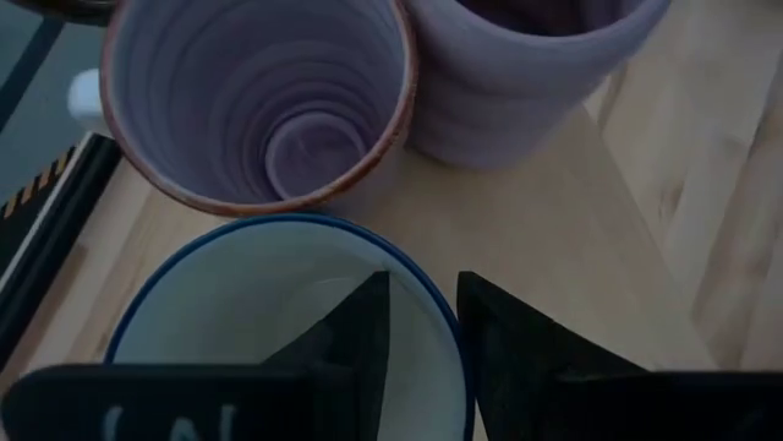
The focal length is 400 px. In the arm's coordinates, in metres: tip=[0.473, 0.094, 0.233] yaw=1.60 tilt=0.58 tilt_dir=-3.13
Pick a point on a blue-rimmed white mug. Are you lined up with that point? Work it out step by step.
Blue-rimmed white mug: at (233, 305)
Going straight down, the gripper lands at: (430, 293)
Error right in the image ≈ -0.058 m
Error up in the image ≈ -0.003 m
Image right, in the arm's axes = (cos(yaw), sin(yaw)) = (cos(1.60), sin(1.60)) = (-0.029, 1.000)
Image up, in the arm's axes = (-sin(yaw), cos(yaw)) = (-1.000, -0.029)
Move = error right × image right + error up × image up = -0.058 × (-0.029, 1.000) + (-0.003) × (-1.000, -0.029) = (0.005, -0.058) m
Target = tip + move = (0.473, 0.094) + (0.005, -0.058) = (0.478, 0.036) m
Distance to move = √(0.005² + (-0.058)²) = 0.058 m
Lined up (within 0.02 m)? 0.058 ≥ 0.02, so no
